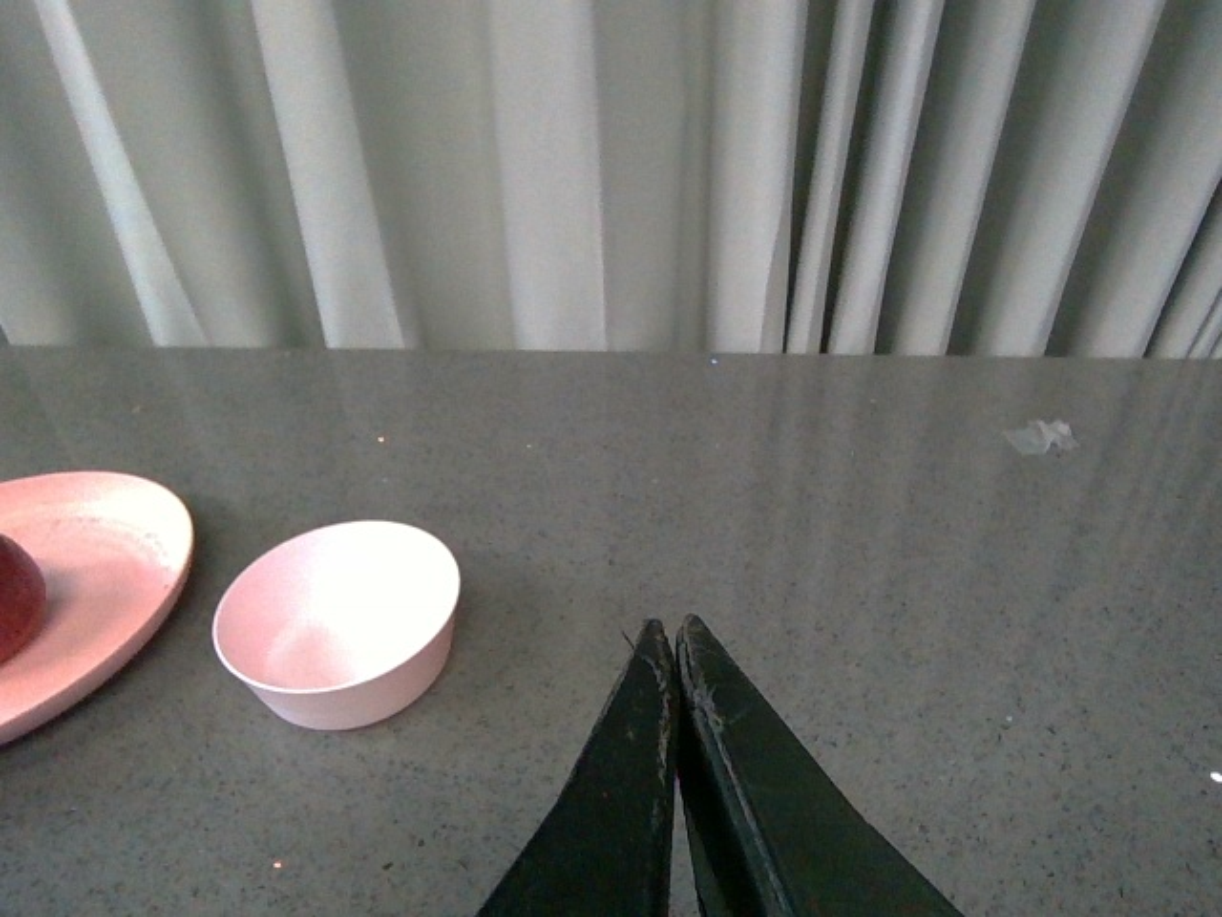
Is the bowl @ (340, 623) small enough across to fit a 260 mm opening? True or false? True
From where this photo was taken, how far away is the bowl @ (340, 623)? 42.5 cm
